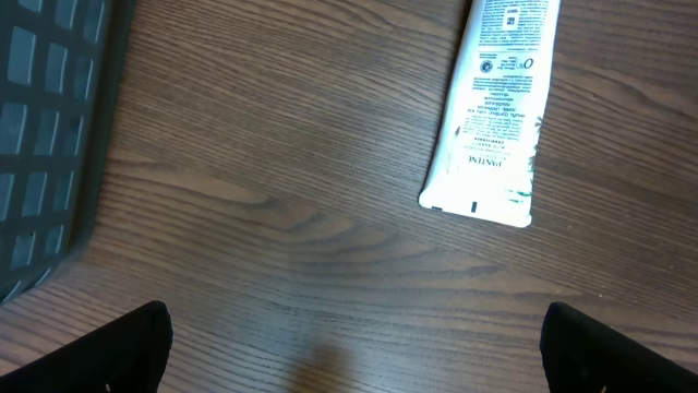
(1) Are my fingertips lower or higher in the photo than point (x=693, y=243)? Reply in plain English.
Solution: The fingertips are lower in the photo.
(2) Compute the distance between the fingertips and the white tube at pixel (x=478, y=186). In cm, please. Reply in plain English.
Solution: The gap between the jaw tips and the white tube is about 17.3 centimeters.
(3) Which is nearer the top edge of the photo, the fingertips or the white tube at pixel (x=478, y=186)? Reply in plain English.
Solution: The white tube at pixel (x=478, y=186) is nearer the top of the photo than the fingertips.
